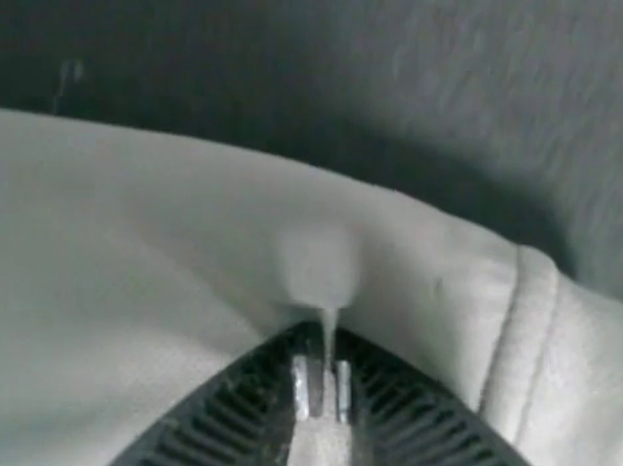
> What depth would a depth sensor at the camera report for pixel column 207, row 99?
12.2 cm
> i need the depth for pixel column 463, row 35
11.9 cm
> how far away is pixel column 596, row 74 from the camera in this shot
11.9 cm
> What's the camera depth reading for pixel column 71, row 414?
12.8 cm
> Is it the case that pixel column 198, row 410 is closer to the camera than pixel column 246, row 289? Return a boolean.
true
